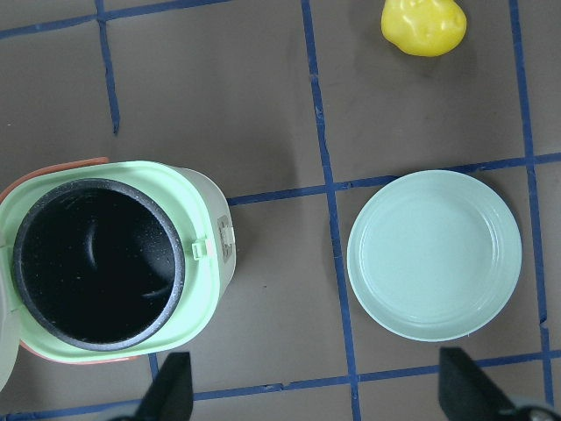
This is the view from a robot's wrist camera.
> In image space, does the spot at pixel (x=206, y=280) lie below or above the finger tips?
In the camera image, the spot at pixel (x=206, y=280) is above the finger tips.
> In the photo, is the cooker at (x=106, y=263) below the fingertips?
No.
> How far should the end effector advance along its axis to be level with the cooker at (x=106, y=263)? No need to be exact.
About 28 cm, forward only.
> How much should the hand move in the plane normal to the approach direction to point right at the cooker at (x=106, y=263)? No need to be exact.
You'd move 20 cm left and 3 cm down.
